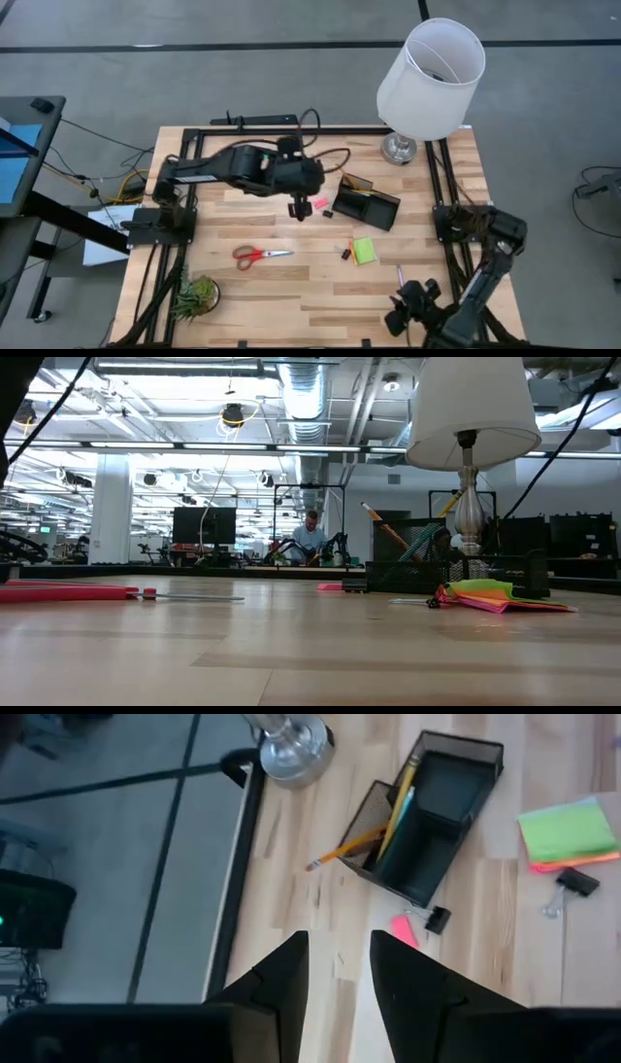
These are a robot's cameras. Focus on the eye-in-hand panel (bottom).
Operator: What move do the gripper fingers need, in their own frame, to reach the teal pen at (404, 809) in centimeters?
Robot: 8.9 right, then 2.3 up, then 25.7 forward
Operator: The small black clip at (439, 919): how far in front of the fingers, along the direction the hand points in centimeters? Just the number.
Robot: 25.8
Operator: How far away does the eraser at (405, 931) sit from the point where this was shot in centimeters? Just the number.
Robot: 40.8
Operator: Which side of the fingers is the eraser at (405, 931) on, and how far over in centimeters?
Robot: 10.9 right
